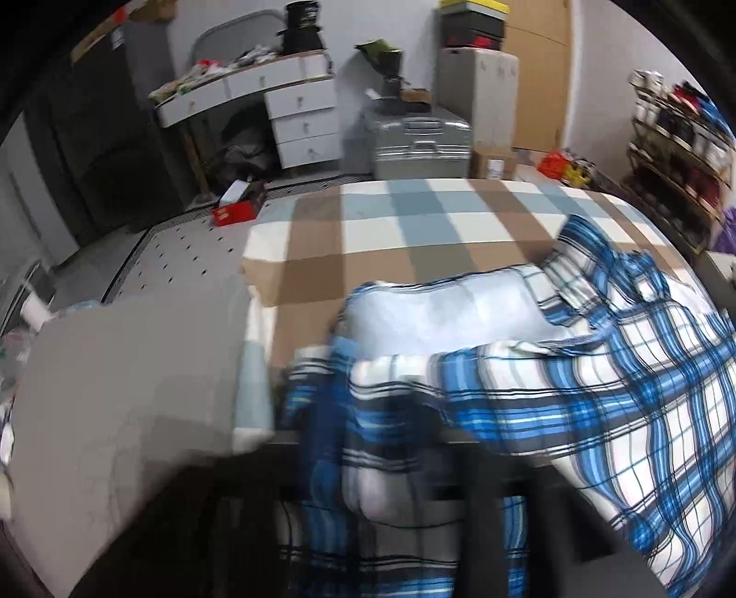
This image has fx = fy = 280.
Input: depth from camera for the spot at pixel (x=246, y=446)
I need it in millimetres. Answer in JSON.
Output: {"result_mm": 140}
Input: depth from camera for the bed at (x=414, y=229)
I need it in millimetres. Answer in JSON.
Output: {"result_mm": 302}
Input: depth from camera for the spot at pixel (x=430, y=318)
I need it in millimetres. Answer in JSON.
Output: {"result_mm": 199}
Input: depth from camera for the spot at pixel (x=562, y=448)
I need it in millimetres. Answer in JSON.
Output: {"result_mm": 121}
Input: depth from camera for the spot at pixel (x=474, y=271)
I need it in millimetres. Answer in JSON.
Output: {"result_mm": 254}
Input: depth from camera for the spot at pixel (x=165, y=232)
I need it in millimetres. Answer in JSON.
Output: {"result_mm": 1252}
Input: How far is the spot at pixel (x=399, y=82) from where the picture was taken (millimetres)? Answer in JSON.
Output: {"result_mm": 1210}
